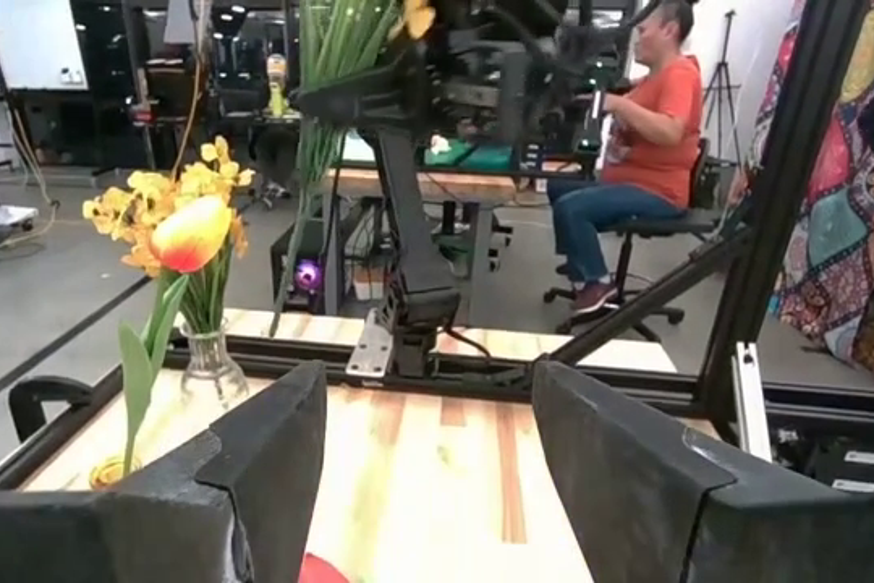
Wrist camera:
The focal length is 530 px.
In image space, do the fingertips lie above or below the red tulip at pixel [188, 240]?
Below.
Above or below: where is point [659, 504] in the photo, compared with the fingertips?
Below.
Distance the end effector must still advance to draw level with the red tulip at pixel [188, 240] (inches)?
7 inches.
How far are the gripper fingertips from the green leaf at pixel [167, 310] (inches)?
10 inches.
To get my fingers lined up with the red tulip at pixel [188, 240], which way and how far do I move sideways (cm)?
Left 12 centimeters.
